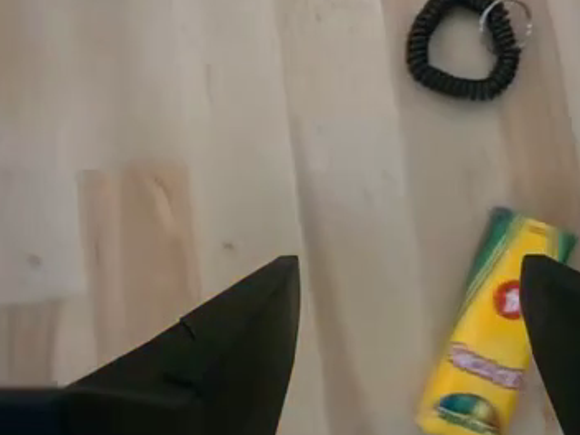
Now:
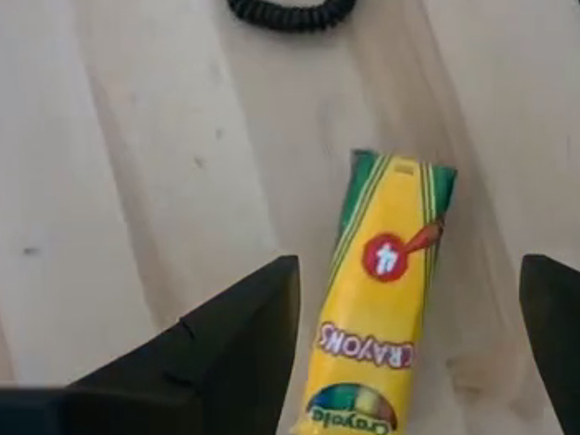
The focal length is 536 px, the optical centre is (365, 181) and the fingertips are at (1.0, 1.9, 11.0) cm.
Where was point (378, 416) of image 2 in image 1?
[489, 423]
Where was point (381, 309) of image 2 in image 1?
[503, 340]
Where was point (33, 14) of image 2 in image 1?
[250, 53]
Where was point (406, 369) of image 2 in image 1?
[514, 390]
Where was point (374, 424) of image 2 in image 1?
[485, 428]
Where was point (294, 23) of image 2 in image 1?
[459, 91]
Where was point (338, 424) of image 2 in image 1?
[456, 423]
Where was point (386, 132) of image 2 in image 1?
[517, 192]
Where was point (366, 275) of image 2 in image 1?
[495, 312]
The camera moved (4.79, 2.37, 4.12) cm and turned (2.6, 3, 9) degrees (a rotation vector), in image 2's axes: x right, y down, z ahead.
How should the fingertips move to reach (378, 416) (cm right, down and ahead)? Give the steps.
Match in image 1: (489, 423)
Lens distortion: small
Corrected for the turn = (489, 423) rotated by (-2.6, -3, -9) degrees = (500, 429)
Parallax in x = 500 - 378 = 122 px
Pixels from centre = 500 - 365 = 135 px
Depth = (focal length * move right - pixels from centre * move ahead) / parallax = (536 * 4.79 - 135 * 4.12) / 122 = (2567.44 - 556.2) / 122 = 2011.24 / 122 = 16.5 cm
Right of the camera = (x - centre x) * depth / focal length = (378 - 365) * 16.5 / 536 = 0.4 cm
Down from the camera = (y - centre y) * depth / focal length = (416 - 181) * 16.5 / 536 = 7.2 cm
Offset = (right, down, depth) - fingertips = (0.4, 7.2, 16.5) - (1.0, 1.9, 11.0) = (-0.6, 5.3, 5.5) cm
Would the fingertips close on that exact spot? no
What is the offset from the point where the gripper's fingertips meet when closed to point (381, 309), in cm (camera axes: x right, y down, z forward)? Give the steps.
Match in image 1: (503, 340)
Lens distortion: small
Corrected for the turn = (503, 340) rotated by (-2.6, -3, -9) degrees = (500, 343)
Parallax in x = 500 - 381 = 119 px
Pixels from centre = 500 - 365 = 135 px
Depth = (focal length * move right - pixels from centre * move ahead) / parallax = (536 * 4.79 - 135 * 4.12) / 119 = (2567.44 - 556.2) / 119 = 2011.24 / 119 = 16.9 cm
Right of the camera = (x - centre x) * depth / focal length = (381 - 365) * 16.9 / 536 = 0.5 cm
Down from the camera = (y - centre y) * depth / focal length = (309 - 181) * 16.9 / 536 = 4.0 cm
Offset = (right, down, depth) - fingertips = (0.5, 4.0, 16.9) - (1.0, 1.9, 11.0) = (-0.5, 2.1, 5.9) cm
Would the fingertips close on that exact spot? no
